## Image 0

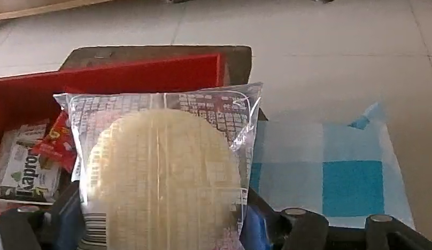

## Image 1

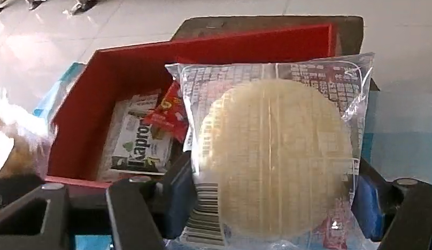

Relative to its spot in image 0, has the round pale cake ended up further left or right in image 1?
Right

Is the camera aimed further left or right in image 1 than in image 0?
Left

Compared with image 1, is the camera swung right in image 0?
Yes

